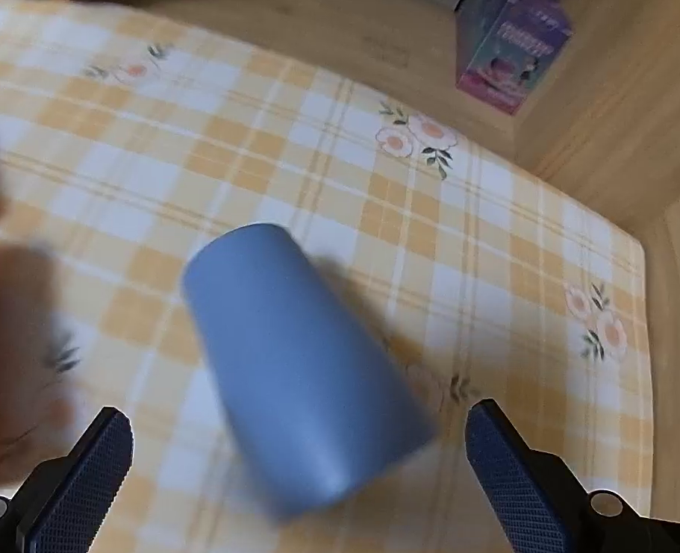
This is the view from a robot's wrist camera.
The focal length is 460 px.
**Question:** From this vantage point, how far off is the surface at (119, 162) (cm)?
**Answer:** 23.1 centimetres

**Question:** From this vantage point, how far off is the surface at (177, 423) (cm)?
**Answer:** 18.1 centimetres

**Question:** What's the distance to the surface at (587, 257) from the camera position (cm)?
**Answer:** 32.0 centimetres

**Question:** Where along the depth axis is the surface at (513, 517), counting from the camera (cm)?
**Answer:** 8.3 centimetres

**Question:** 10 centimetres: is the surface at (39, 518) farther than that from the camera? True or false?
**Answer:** false

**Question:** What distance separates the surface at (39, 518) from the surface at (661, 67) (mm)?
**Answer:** 373 millimetres

